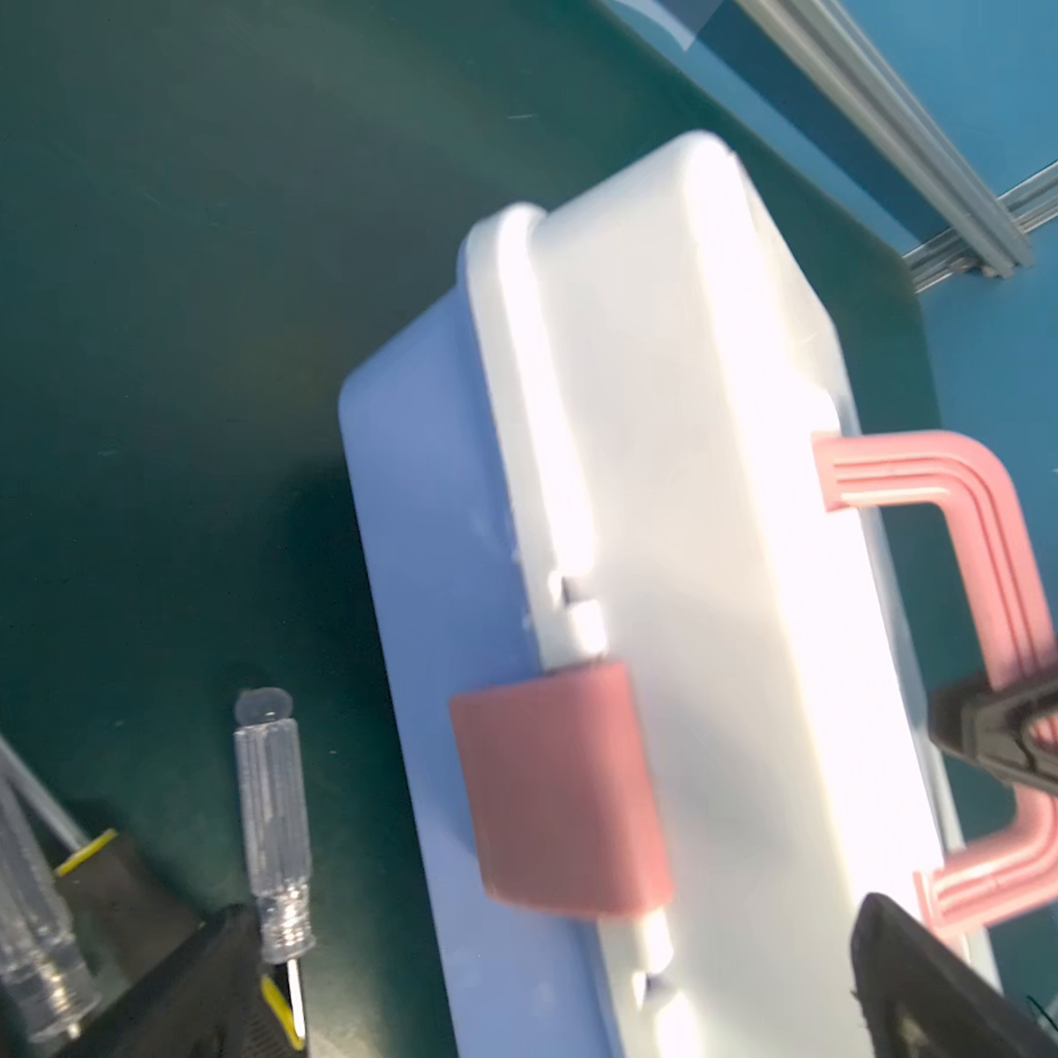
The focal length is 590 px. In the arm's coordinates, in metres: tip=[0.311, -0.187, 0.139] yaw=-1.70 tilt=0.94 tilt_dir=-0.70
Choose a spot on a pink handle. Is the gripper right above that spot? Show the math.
Pink handle: at (993, 540)
Spot straight below the gripper: (315, 832)
Error right in the picture ≈ 0.114 m
Error up in the picture ≈ 0.070 m
Picture right, in the arm's axes = (cos(yaw), sin(yaw)) = (cos(-1.70), sin(-1.70)) = (-0.129, -0.992)
Picture up, in the arm's axes = (-sin(yaw), cos(yaw)) = (0.992, -0.129)
Move = error right * picture right + error up * picture up = 0.114 * (-0.129, -0.992) + 0.070 * (0.992, -0.129) = (0.055, -0.122) m
Target = tip + move = (0.311, -0.187) + (0.055, -0.122) = (0.366, -0.309) m
Length of the move = sqrt(0.055^2 + (-0.122)^2) = 0.134 m
Lined up (within 0.02 m)? 0.134 >= 0.02, so no
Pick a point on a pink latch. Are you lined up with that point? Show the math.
Pink latch: at (559, 787)
Spot straight below the gripper: (315, 832)
Error right in the picture ≈ 0.016 m
Error up in the picture ≈ 0.016 m
Picture right, in the arm's axes = (cos(yaw), sin(yaw)) = (cos(-1.70), sin(-1.70)) = (-0.129, -0.992)
Picture up, in the arm's axes = (-sin(yaw), cos(yaw)) = (0.992, -0.129)
Move = error right * picture right + error up * picture up = 0.016 * (-0.129, -0.992) + 0.016 * (0.992, -0.129) = (0.014, -0.018) m
Target = tip + move = (0.311, -0.187) + (0.014, -0.018) = (0.325, -0.205) m
Length of the move = sqrt(0.014^2 + (-0.018)^2) = 0.023 m
Lined up (within 0.02 m)? 0.023 >= 0.02, so no
